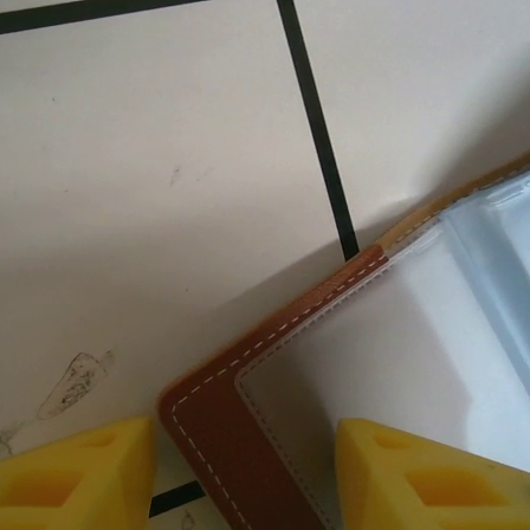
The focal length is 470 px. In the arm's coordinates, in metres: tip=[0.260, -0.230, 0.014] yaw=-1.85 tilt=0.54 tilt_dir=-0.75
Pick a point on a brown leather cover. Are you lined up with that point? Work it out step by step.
Brown leather cover: pixel (206, 417)
Where the gripper would land: (240, 432)
Error right in the image ≈ -0.007 m
Error up in the image ≈ 0.004 m
Image right, in the arm's axes = (cos(yaw), sin(yaw)) = (cos(-1.85), sin(-1.85)) = (-0.276, -0.961)
Image up, in the arm's axes = (-sin(yaw), cos(yaw)) = (0.961, -0.276)
Move = error right × image right + error up × image up = -0.007 × (-0.276, -0.961) + 0.004 × (0.961, -0.276) = (0.006, 0.006) m
Target = tip + move = (0.260, -0.230) + (0.006, 0.006) = (0.266, -0.224) m
Length of the move = √(0.006² + 0.006²) = 0.008 m
Lined up (within 0.02 m)? 0.008 < 0.02, so yes
